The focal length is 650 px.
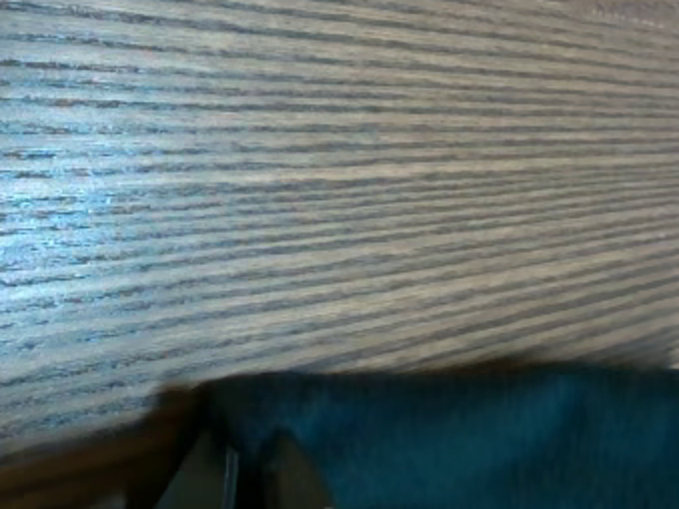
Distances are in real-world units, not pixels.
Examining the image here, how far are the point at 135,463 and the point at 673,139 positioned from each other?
16.1 cm

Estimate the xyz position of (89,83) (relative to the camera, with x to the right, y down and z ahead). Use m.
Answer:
(-0.034, -0.023, 0.084)

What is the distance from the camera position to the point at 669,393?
0.174 meters

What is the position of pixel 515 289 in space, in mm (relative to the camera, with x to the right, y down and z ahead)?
(37, 7, 146)

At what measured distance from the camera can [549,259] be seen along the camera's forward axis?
15.3 cm

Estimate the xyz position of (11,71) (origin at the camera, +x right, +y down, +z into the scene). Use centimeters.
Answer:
(-4.2, -2.4, 7.8)

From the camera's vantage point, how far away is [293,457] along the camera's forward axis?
80 millimetres

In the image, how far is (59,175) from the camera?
8.3cm

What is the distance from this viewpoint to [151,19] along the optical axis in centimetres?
8.9

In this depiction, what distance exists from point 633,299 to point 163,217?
0.131 meters

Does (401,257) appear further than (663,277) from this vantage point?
No

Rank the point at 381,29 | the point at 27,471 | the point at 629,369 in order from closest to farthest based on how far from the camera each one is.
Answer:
the point at 27,471
the point at 381,29
the point at 629,369

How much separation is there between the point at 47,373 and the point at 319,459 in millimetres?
48

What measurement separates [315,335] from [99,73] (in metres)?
0.055

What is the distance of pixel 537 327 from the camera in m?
0.152

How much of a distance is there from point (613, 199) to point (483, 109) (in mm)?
52

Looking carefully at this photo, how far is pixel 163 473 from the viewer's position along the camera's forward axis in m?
0.096

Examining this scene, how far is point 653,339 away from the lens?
18.4 centimetres

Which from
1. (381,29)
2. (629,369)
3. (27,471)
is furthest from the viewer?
(629,369)

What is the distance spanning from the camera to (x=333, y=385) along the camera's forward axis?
0.373 feet

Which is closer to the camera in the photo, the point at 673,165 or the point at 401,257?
the point at 401,257

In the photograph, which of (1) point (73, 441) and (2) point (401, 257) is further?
(2) point (401, 257)

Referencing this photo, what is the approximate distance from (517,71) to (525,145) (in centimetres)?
1.6
